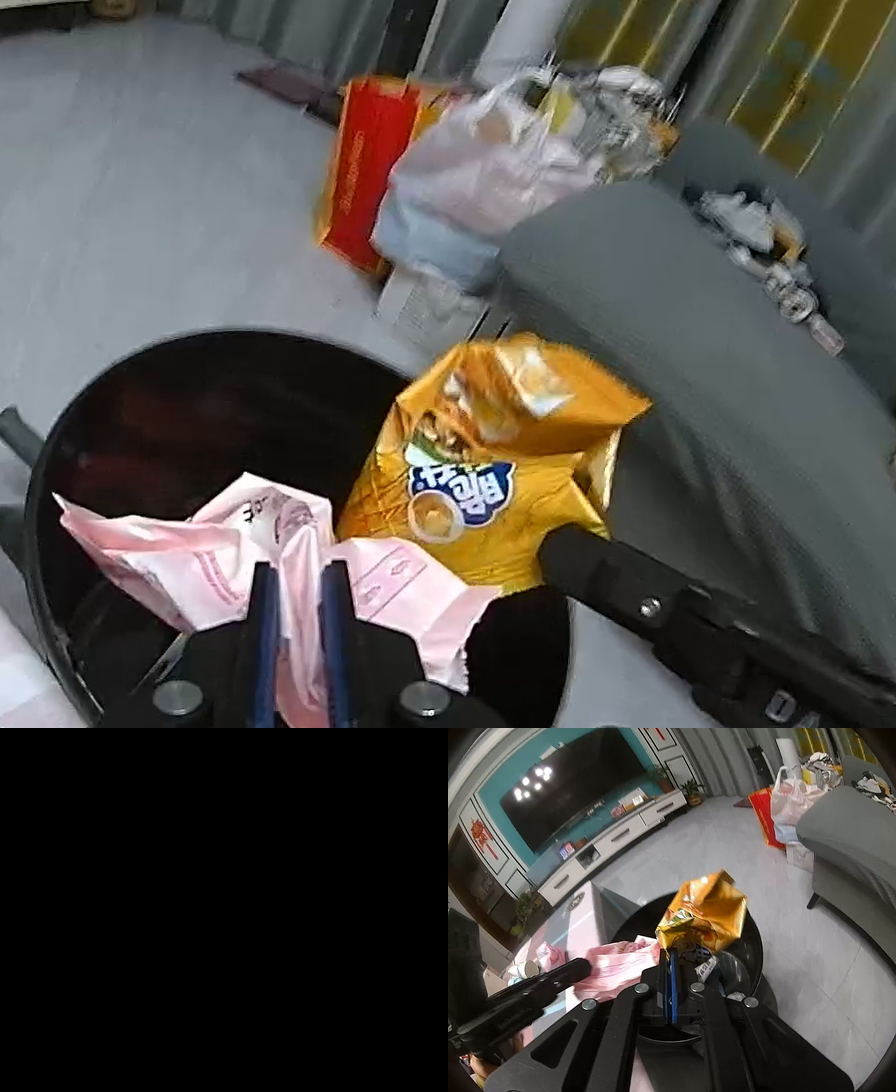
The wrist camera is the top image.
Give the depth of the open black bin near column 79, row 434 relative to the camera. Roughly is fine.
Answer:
20 cm.
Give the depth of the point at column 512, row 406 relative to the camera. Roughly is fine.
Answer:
21 cm.
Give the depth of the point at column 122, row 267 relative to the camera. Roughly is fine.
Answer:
88 cm.
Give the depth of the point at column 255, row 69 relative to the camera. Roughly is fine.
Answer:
182 cm.
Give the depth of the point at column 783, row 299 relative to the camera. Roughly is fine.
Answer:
98 cm.
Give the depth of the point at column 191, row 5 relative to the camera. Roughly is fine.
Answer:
206 cm.
